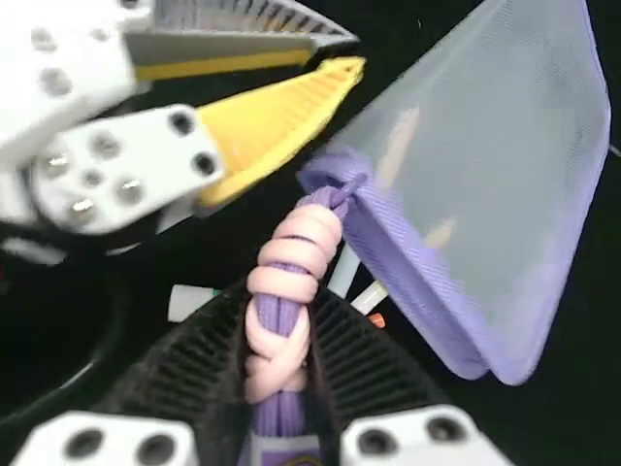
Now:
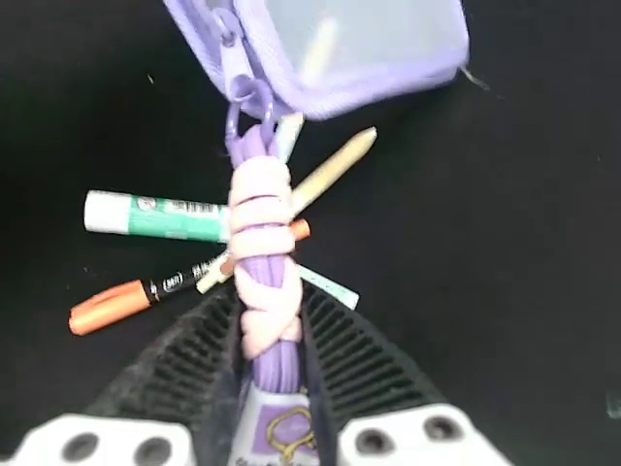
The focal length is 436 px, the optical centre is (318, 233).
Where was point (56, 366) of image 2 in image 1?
hidden
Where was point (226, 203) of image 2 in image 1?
hidden
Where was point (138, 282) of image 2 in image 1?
hidden
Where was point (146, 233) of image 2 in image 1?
hidden
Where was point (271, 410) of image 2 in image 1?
moved
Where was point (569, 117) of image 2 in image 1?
out of view
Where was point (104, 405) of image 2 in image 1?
on the gripper
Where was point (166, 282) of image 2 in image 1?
hidden
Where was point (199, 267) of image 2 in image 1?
hidden
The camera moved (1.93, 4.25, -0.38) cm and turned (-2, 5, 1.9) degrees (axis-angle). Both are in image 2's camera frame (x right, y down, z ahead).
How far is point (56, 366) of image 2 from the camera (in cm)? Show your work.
In image 1: hidden, so can't triangulate
Estimated depth ≈ 23.4 cm
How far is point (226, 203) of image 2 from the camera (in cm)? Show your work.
In image 1: hidden, so can't triangulate
Estimated depth ≈ 25.3 cm
